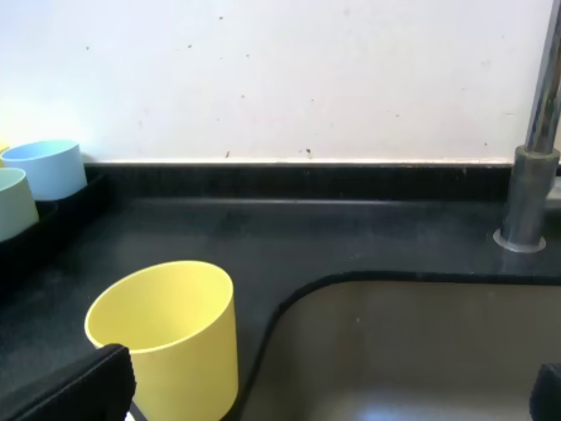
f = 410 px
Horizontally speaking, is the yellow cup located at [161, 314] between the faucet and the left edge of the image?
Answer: yes
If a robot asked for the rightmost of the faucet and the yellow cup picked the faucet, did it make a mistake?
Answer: no
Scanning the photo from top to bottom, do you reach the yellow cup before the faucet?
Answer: no
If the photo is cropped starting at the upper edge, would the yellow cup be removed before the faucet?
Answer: no
